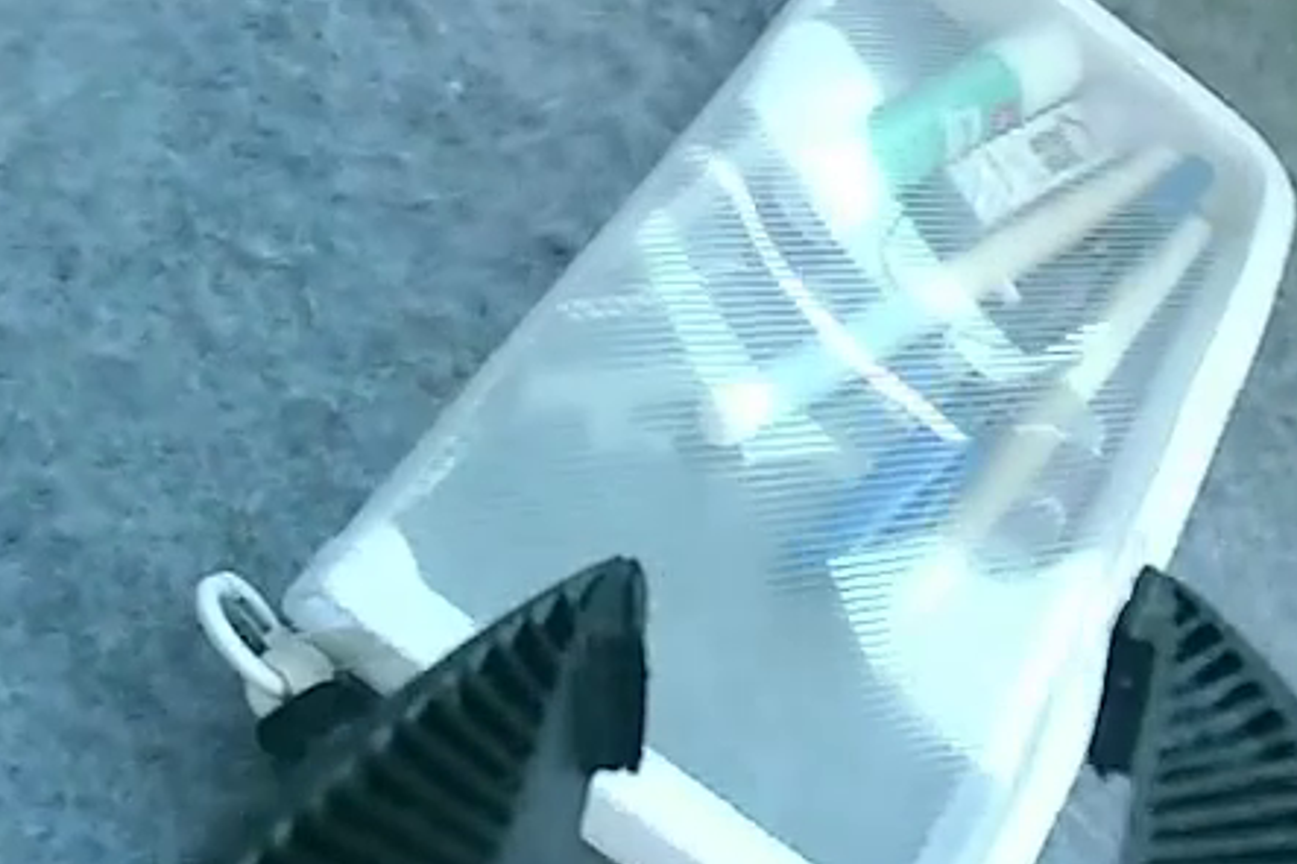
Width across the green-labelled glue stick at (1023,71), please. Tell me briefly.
roughly 0.019 metres

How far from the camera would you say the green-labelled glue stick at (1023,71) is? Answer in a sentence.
Its depth is about 0.301 metres.

